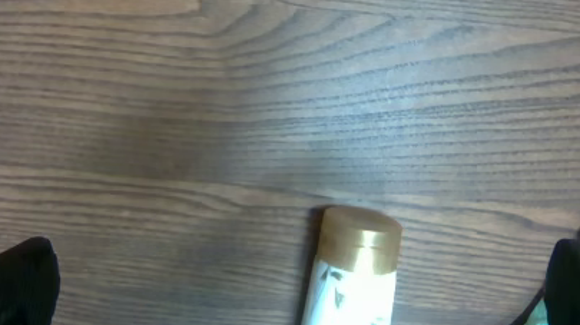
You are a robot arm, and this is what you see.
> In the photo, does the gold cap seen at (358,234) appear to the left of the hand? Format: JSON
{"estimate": false}
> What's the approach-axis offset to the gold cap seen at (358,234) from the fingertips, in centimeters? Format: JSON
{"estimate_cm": 13.1}
